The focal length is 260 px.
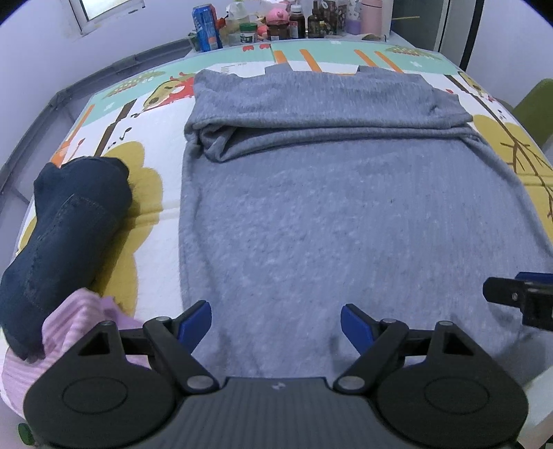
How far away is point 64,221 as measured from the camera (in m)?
0.201

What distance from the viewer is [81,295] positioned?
0.536 ft

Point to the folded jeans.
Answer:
(66, 225)

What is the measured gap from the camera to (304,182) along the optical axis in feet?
0.941

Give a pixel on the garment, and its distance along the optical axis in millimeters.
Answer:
(346, 214), 264 millimeters

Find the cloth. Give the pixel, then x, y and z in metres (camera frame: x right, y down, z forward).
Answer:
(80, 311), at (-0.160, 0.055, 0.160)

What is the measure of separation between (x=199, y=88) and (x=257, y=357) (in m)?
0.383

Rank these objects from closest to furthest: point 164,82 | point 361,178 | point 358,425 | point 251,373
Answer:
point 358,425
point 251,373
point 361,178
point 164,82

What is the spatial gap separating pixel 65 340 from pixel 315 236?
250 mm

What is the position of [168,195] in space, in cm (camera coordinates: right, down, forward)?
(-14.0, -6.3, 30.8)

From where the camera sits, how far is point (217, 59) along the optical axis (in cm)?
54.2

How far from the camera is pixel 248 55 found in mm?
531

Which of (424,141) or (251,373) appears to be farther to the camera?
(424,141)

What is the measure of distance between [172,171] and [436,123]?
394 mm

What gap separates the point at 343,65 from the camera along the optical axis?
0.477m

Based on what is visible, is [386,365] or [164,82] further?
[164,82]

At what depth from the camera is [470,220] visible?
0.248 metres

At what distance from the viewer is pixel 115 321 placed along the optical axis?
21.1 cm

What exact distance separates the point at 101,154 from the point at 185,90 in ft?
0.752

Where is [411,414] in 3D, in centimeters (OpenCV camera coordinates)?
(3.0, 3.8, 4.3)
